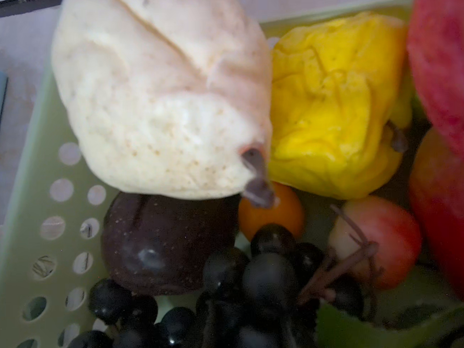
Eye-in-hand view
Prompt: Suppose the dark plum and the cream fruit seen at <158, 94> traded spots. Would the dark plum then be nearer the camera than the cream fruit seen at <158, 94>?
Response: Yes

Prompt: If the photo is cropped starting at the upper edge, would the cream fruit seen at <158, 94> be removed before the dark plum?
Response: Yes

Prompt: Suppose you list the objects from nearest to farthest relative to the camera. Is the cream fruit seen at <158, 94> listed earlier than the dark plum?
Response: Yes

